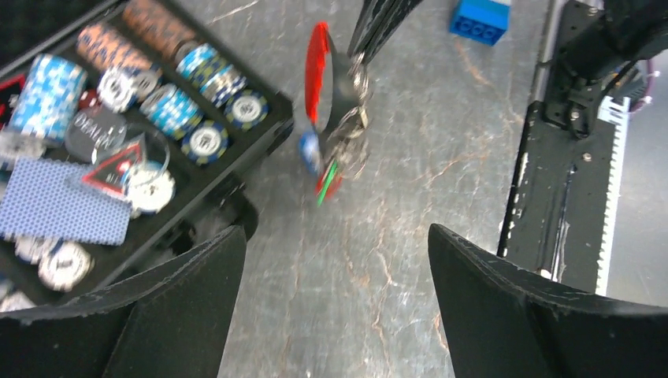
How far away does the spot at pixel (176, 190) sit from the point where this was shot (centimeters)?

30.8 cm

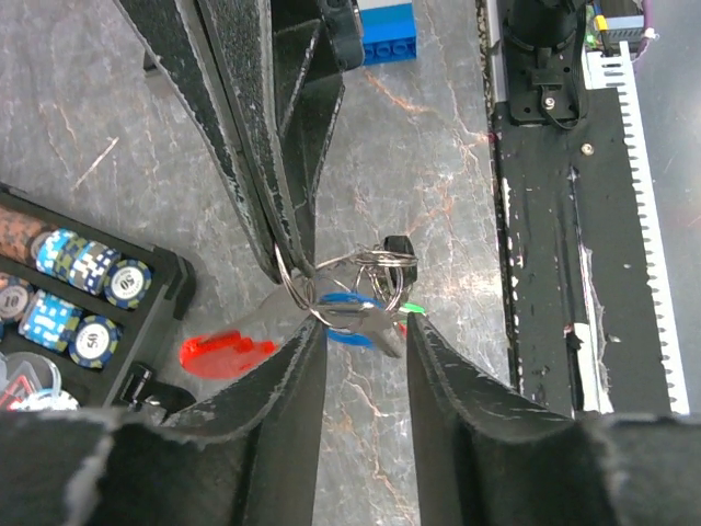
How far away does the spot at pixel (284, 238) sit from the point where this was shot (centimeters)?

12.4 cm

